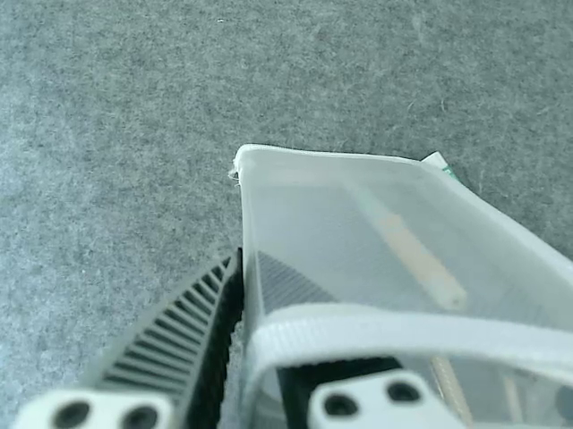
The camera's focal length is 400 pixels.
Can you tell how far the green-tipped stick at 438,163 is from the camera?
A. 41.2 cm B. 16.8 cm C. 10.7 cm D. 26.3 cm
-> D
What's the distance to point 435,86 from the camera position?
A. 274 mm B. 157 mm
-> A
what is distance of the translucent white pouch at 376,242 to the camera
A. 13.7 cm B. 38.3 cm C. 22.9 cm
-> C
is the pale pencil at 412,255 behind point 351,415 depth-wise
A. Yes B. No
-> A
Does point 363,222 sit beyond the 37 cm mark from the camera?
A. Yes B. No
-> B
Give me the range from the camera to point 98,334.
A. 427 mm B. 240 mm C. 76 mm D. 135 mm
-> B
